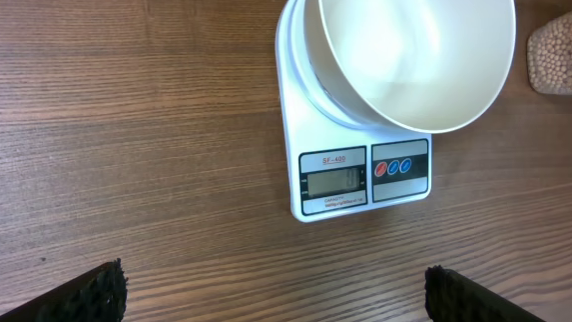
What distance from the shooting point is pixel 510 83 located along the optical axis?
1.283 feet

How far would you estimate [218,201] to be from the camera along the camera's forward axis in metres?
0.270

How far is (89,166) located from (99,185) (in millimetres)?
16

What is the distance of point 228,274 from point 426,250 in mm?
213

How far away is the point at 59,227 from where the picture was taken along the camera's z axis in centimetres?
23.1

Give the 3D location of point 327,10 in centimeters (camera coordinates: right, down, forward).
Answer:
(3.2, -11.5, 24.9)

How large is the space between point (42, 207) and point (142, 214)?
6.7 cm

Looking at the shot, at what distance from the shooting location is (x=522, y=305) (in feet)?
1.301

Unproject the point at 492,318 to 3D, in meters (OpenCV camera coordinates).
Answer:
(0.045, 0.034, 0.070)

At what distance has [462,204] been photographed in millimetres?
363

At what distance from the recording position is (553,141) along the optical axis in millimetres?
418

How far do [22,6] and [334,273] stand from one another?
32.7 centimetres

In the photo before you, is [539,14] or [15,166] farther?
[539,14]

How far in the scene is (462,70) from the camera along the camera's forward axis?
27.2 cm

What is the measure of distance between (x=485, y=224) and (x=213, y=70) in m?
0.345

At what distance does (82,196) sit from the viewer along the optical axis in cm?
23.6

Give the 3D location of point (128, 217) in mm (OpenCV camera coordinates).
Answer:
(-122, 43, 247)

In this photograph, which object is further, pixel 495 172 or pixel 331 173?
pixel 495 172

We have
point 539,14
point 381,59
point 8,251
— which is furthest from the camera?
point 539,14

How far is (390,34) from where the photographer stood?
0.285 m

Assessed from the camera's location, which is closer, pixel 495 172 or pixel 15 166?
pixel 15 166

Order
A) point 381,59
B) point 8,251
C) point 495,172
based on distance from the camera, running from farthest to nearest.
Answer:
point 495,172, point 381,59, point 8,251

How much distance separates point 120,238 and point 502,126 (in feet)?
1.386
